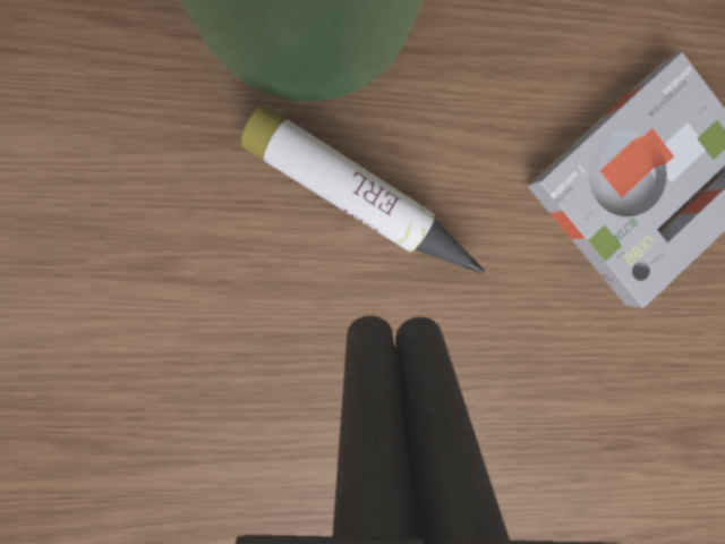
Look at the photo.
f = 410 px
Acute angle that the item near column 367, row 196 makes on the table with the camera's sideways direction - 31 deg
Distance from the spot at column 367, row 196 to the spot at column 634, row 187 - 0.124 meters
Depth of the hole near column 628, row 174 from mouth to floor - 0.006 meters
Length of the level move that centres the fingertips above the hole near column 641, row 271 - 0.122 meters
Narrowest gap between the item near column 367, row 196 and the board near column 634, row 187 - 0.042 meters
